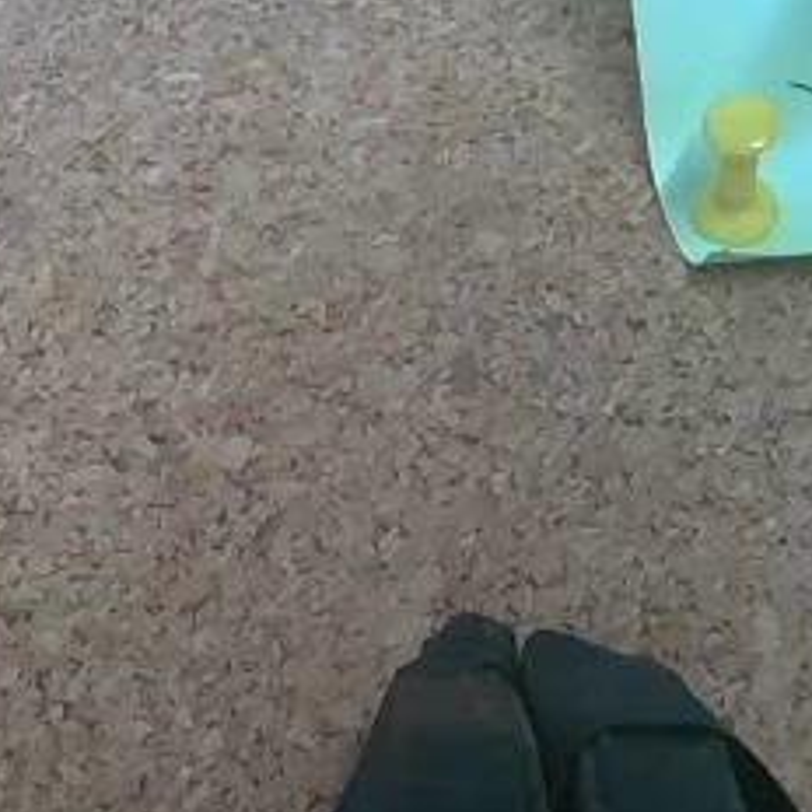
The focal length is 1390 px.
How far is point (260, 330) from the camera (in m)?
0.121
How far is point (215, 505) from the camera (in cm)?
11.3
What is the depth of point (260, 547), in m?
0.111
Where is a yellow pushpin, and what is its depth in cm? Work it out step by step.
Location: (736, 208)
Edges: (736, 96), (736, 246)
Size in the image = 246 − 96 = 150 px
Real size ≈ 1.3 cm
Depth = focal length × real size / size in the image = 1390 × 1.3 / 150 = 12.0 cm
